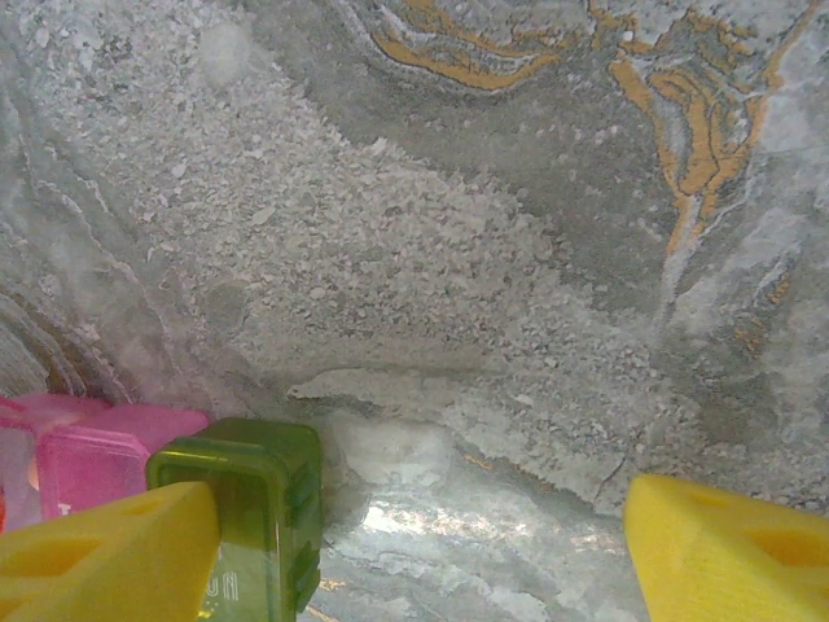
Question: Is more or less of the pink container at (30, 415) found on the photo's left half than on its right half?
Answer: More

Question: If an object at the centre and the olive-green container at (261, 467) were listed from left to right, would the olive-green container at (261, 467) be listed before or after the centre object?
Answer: Before

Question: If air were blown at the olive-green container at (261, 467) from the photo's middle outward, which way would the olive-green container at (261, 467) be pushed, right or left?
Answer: Left

